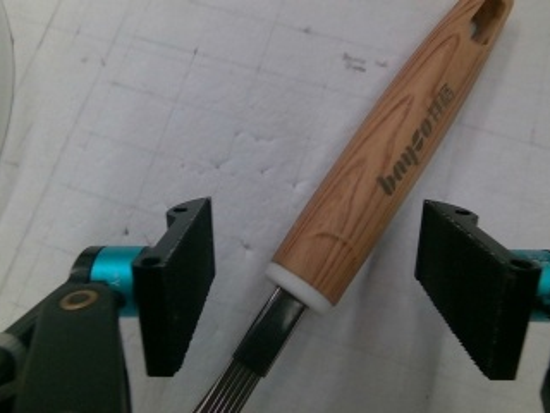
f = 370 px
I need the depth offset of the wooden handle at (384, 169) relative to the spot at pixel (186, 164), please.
-2.6 cm

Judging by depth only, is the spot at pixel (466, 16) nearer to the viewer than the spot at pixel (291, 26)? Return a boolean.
true

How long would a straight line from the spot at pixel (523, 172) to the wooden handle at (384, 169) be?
5.7 cm

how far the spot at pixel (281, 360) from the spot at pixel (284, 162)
6.1 cm

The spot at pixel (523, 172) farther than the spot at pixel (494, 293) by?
5.3 cm

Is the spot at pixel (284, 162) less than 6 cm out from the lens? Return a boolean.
false

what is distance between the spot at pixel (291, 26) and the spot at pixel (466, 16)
5.7 cm

